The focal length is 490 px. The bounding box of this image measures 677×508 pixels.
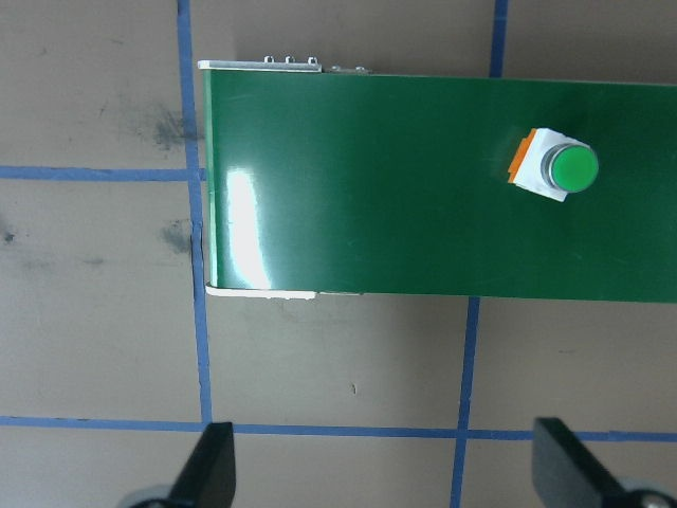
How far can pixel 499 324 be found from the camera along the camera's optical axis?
434mm

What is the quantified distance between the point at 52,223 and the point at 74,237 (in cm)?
2.1

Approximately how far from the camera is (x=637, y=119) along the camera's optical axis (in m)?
0.325

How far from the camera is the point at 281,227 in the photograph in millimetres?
345

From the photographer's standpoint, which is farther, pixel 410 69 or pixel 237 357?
pixel 237 357

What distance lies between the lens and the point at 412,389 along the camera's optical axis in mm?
451

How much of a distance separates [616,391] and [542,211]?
22.1 centimetres

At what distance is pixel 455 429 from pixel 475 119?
28.9cm

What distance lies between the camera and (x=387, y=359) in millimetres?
444

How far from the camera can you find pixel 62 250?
423mm

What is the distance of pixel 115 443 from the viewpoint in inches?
18.48

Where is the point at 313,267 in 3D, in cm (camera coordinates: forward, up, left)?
(35.1, -1.2, 2.2)

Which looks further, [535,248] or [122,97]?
[122,97]

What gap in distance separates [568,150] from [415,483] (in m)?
0.346

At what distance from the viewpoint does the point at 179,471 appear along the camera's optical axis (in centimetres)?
47.6

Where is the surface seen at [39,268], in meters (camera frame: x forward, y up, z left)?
(0.427, -0.015, 0.267)

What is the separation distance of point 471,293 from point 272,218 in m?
0.152

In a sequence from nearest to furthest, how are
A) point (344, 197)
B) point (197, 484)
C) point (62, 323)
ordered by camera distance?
point (197, 484) < point (344, 197) < point (62, 323)

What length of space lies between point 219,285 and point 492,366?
25.5cm

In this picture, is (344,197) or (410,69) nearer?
(344,197)

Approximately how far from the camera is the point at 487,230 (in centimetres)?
34.4

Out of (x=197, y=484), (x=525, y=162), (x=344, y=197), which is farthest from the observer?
(x=344, y=197)

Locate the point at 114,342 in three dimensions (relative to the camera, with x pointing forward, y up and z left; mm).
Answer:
(443, -83, 208)
